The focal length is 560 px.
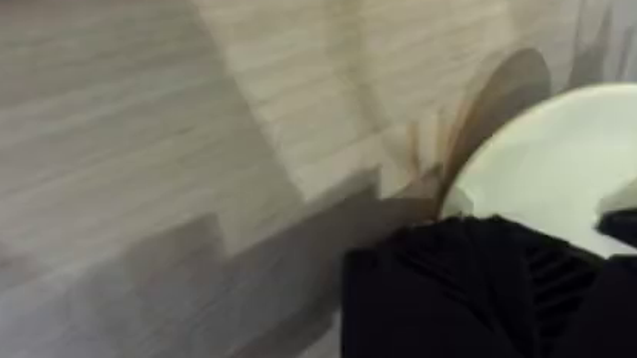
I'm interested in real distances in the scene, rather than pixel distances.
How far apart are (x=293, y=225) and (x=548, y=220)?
111 mm

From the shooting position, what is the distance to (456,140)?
7.33 inches

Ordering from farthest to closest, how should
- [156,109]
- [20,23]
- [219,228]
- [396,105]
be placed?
[396,105]
[219,228]
[156,109]
[20,23]

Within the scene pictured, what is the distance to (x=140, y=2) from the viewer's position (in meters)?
0.10

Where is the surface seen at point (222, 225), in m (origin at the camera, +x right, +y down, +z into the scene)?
(-0.022, 0.011, 0.128)

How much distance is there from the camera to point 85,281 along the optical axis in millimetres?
107

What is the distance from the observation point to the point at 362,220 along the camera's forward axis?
17.0 centimetres

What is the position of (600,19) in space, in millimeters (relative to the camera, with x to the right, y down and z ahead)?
(133, -75, 263)

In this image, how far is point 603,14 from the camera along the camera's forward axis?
26.2 cm

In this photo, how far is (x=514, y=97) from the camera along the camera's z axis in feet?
0.73

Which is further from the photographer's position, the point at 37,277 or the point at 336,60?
the point at 336,60

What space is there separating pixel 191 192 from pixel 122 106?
25 millimetres

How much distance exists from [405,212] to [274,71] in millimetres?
82

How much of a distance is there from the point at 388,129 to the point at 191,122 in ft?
0.23

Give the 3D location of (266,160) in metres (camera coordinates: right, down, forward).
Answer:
(-0.012, -0.004, 0.131)

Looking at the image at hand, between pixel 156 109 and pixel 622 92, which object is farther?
pixel 622 92

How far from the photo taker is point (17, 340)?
10.1 cm

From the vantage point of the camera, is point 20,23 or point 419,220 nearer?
point 20,23

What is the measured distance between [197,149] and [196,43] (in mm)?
22

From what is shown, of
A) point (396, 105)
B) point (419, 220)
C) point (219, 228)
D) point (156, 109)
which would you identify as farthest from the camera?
point (419, 220)

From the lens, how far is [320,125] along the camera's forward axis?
0.464ft

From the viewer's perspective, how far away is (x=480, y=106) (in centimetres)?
18.6

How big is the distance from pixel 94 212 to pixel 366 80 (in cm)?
7.8
